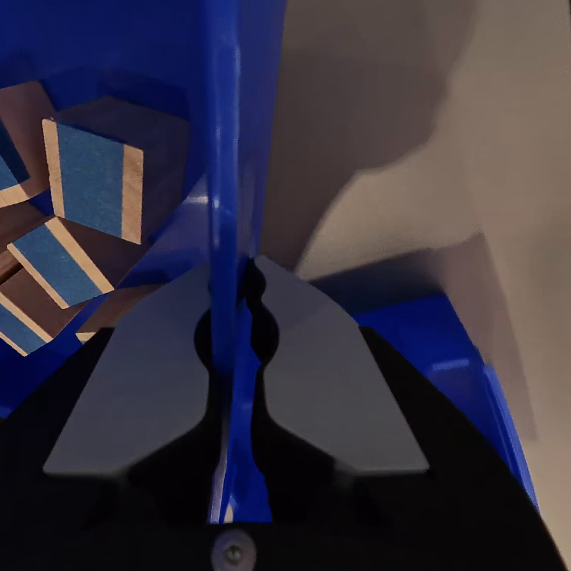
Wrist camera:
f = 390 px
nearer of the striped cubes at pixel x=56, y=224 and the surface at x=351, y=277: The striped cubes at pixel x=56, y=224.
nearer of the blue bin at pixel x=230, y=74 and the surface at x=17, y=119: The blue bin at pixel x=230, y=74.
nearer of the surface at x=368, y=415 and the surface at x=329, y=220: The surface at x=368, y=415.
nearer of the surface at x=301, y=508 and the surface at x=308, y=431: The surface at x=308, y=431.
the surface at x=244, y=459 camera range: 376 mm.
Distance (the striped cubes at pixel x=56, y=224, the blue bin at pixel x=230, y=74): 118 mm.
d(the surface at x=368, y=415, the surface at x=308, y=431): 13 mm.
